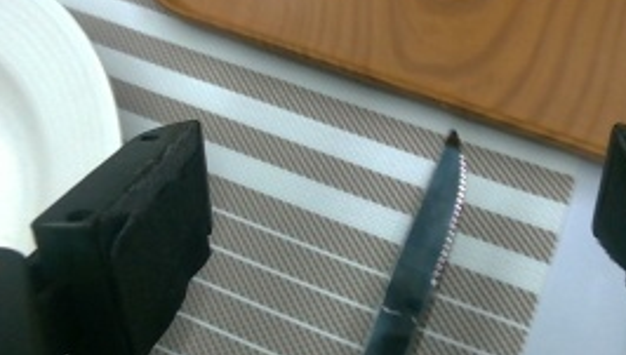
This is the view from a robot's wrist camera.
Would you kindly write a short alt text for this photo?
A robot gripper's view of a tabletop with items laid out on a striped placemat.

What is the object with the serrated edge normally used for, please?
Cutting food

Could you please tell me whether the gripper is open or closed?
The gripper is open, with its two jaws wide apart.

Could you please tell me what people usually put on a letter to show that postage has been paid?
A postage stamp

Work out how far the striped mat located at (x=318, y=243) is from the camera's viewpoint.
18.2cm.

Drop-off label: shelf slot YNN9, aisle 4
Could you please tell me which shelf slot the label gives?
YNN9

